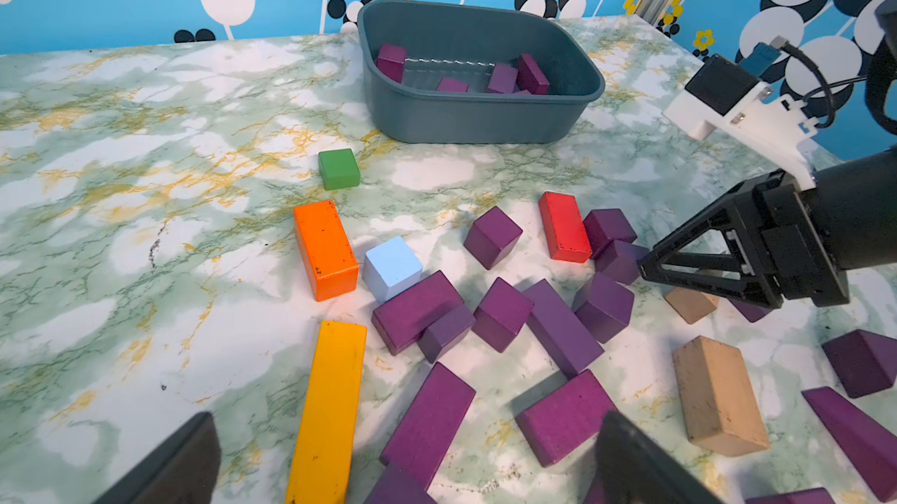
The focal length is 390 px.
1. What distance along the pointing axis separates the jaws from the storage bin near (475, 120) in inches?
11.7
2. The storage bin, relative to the gripper: left side or right side?
right
